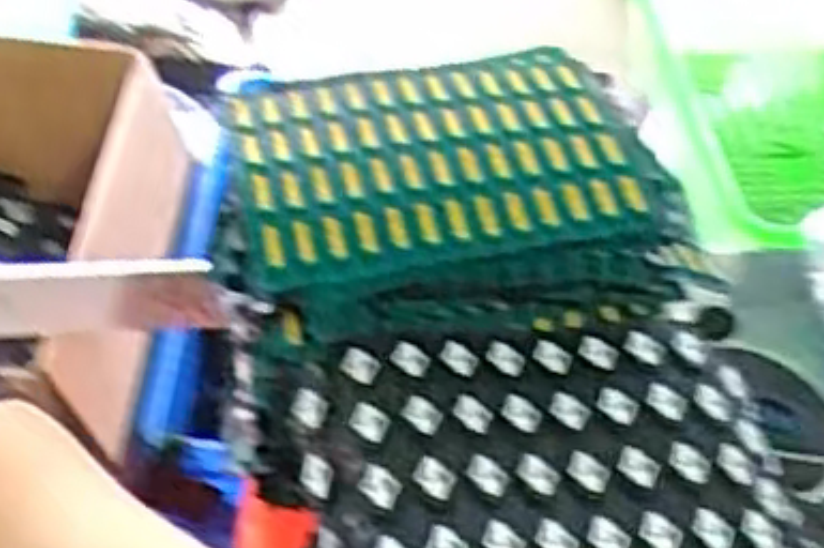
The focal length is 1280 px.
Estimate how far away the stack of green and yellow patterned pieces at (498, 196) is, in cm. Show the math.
Opposite edges: (218, 256), (694, 226)
Actual size: about 24.5 cm
Apparent size = sqrt((694 - 218)^2 + (256 - 226)^2) = 477 px
Depth = focal length * actual size / apparent size = 1280 * 24.5 / 477 = 65.7 cm
